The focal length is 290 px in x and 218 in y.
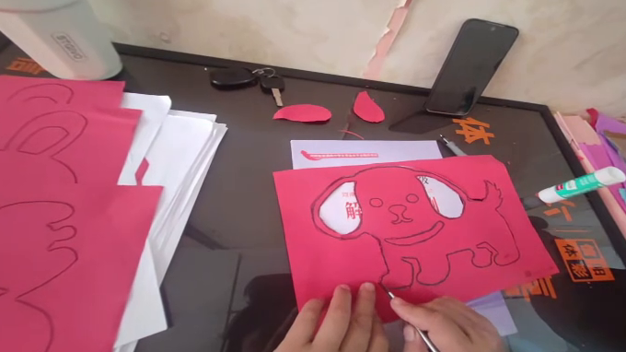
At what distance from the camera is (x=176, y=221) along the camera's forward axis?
29.5 centimetres

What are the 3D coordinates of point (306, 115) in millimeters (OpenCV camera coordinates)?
(-6, -105, 381)

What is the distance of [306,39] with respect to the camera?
374 millimetres

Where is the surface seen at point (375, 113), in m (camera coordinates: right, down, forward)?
(0.091, -0.119, 0.398)

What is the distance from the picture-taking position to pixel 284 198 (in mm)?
311

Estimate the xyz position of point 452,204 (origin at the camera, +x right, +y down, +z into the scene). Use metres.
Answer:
(0.170, 0.046, 0.326)

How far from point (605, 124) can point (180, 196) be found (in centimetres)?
71.6

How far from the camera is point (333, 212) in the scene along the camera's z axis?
309 mm

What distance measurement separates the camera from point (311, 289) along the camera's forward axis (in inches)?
10.48

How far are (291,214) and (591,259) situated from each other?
379mm

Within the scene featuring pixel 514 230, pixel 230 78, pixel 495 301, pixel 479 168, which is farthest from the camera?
pixel 230 78

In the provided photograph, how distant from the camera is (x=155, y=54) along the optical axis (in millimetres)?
424

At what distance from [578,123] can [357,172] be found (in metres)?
0.47

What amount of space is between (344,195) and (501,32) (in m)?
0.33

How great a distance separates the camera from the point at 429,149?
14.57 inches

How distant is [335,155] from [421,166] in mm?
111

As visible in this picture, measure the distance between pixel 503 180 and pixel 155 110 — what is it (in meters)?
0.43

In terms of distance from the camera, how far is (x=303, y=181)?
32.3 cm

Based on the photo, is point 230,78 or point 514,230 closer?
point 514,230

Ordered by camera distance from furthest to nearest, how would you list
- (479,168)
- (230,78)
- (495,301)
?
(230,78), (479,168), (495,301)

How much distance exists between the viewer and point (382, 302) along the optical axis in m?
0.26

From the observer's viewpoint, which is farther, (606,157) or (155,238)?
(606,157)
